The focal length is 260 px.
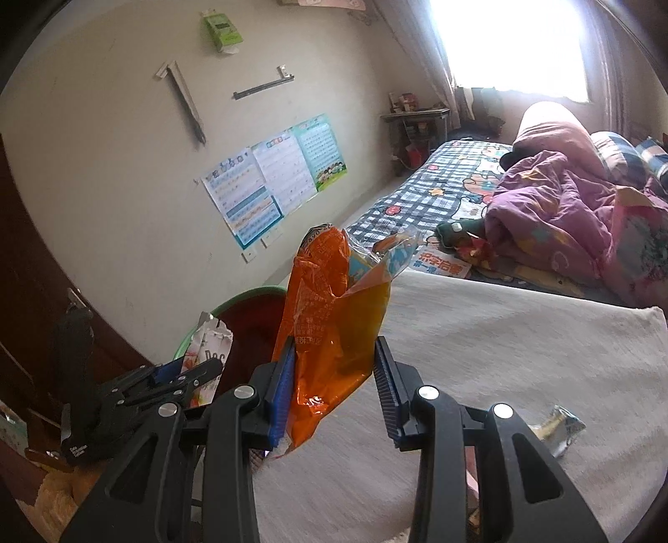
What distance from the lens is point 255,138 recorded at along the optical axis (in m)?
1.471

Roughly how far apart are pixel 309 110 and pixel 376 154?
3.131 ft

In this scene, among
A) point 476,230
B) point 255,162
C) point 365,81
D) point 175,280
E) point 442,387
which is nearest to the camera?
point 442,387

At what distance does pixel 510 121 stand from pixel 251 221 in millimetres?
2610

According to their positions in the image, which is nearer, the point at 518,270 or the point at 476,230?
the point at 518,270

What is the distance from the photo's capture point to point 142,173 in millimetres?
1027

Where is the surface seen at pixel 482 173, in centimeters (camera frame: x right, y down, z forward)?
(89.4, -65.1, 126.3)

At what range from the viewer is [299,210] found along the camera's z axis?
1921 mm

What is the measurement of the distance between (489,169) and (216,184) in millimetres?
1696

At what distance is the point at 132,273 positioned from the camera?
3.717 ft

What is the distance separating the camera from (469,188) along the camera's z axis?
3.874ft

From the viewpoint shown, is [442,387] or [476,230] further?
[476,230]

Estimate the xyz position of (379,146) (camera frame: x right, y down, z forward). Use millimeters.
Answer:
(476, -1419, 2416)

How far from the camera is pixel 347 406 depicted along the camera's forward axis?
10.71 inches

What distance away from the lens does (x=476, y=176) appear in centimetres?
125.9

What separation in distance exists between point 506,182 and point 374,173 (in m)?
1.707

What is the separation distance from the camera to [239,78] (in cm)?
121.9

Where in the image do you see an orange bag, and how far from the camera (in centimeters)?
(329, 326), 10.9 centimeters
